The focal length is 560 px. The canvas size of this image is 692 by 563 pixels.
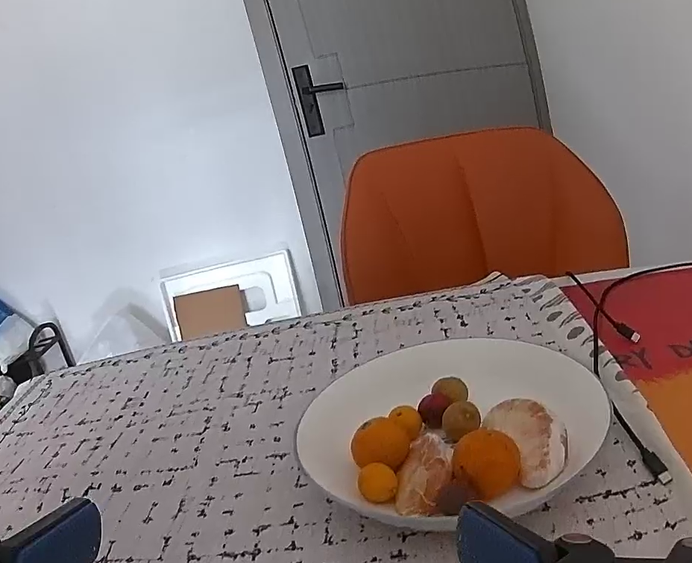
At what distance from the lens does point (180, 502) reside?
0.331 meters

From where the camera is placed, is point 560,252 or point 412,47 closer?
point 560,252

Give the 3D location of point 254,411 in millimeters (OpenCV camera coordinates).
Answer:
(-72, 102, 429)

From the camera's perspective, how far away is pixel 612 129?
124.2 cm

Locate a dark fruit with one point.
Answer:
(455, 496)

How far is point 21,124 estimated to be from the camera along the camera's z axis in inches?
63.76

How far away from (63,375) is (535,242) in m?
0.697

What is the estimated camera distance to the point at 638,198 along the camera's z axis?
119.8cm

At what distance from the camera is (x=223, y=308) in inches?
68.73

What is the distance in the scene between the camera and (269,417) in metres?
0.414

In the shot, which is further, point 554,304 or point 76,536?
point 554,304

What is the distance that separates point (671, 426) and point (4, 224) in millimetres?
2023

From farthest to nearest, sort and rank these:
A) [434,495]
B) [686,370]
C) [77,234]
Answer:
[77,234] → [686,370] → [434,495]

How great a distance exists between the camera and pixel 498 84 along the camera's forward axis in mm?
1600

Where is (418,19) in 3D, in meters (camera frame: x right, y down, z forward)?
(0.234, -0.788, 1.535)

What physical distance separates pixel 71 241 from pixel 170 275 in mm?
379

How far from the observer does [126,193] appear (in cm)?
170.1

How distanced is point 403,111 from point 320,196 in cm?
36.8
